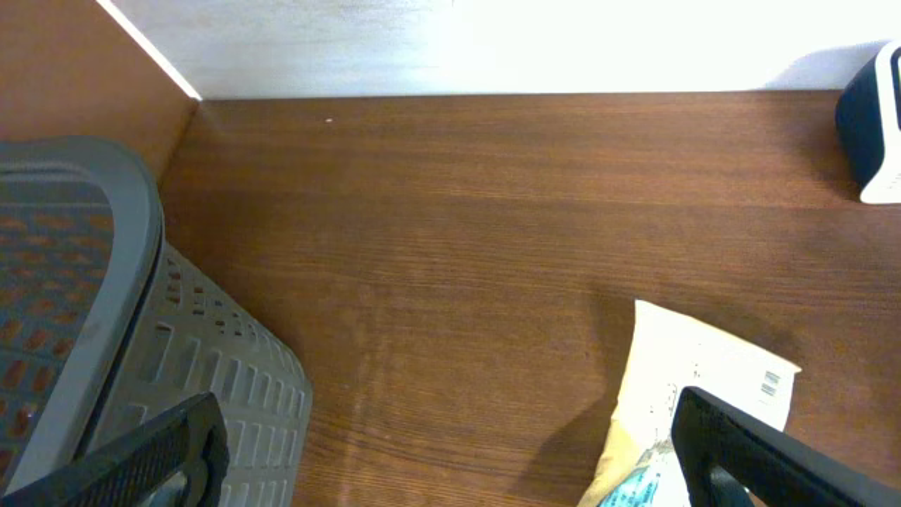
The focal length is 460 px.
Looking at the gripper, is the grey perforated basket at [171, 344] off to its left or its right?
left
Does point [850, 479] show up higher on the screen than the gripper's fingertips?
no
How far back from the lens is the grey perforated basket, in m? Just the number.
0.224
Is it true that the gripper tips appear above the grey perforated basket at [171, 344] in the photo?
no
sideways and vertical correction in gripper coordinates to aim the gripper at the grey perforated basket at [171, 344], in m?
left: 0.139, then down: 0.066
